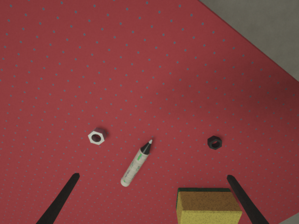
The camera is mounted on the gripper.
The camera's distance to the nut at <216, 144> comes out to 188 mm.
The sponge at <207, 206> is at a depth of 200 mm.
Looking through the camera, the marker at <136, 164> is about 190 mm away.
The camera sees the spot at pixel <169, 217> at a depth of 265 mm.
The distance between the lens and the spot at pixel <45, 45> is 144 mm.
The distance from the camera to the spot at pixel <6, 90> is 165 mm.
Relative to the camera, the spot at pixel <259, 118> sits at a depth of 174 mm.
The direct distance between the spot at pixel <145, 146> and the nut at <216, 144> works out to 98 mm.
